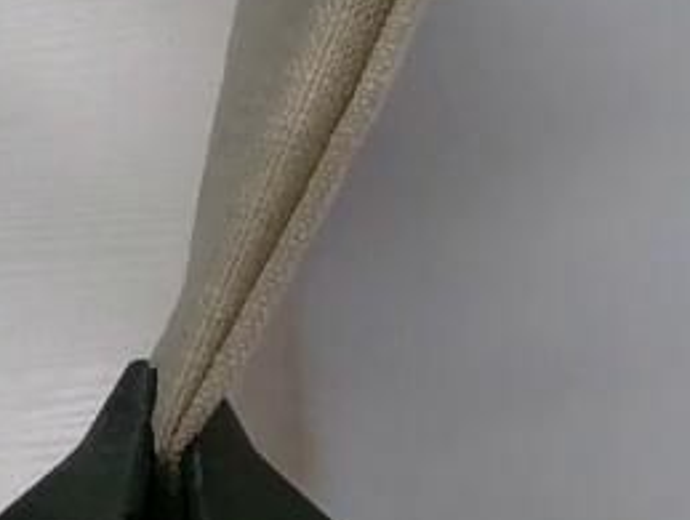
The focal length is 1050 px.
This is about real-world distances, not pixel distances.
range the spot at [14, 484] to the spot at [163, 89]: 15 centimetres
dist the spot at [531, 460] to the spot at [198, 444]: 27 centimetres
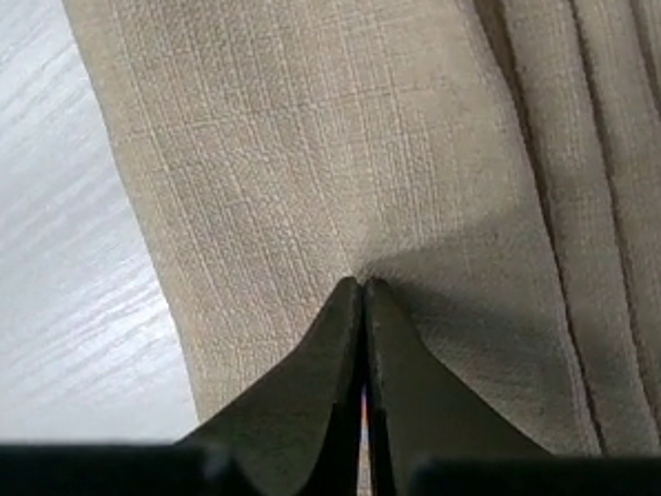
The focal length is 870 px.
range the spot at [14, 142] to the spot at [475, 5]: 11 centimetres
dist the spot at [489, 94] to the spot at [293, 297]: 5 centimetres
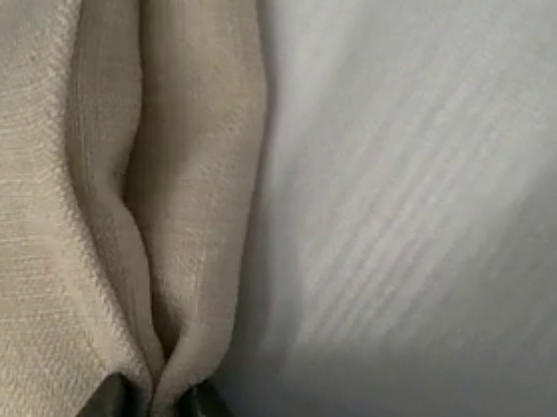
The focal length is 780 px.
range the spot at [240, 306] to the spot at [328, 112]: 4 centimetres
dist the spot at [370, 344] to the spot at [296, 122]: 4 centimetres
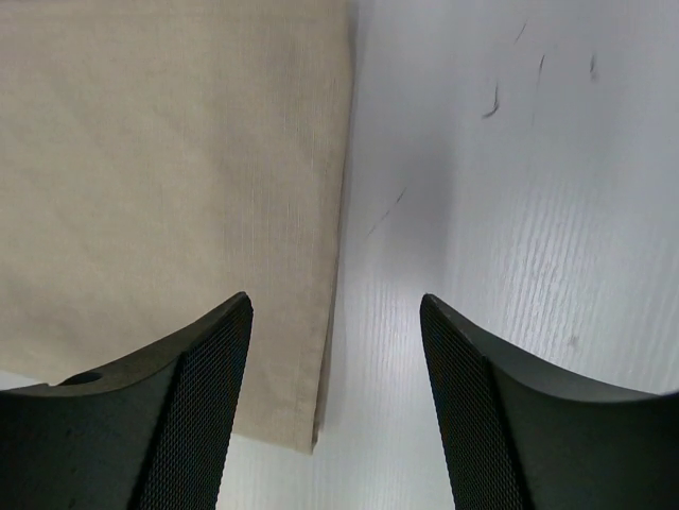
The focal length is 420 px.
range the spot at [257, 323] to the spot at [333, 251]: 6 centimetres
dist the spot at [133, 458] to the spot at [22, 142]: 26 centimetres
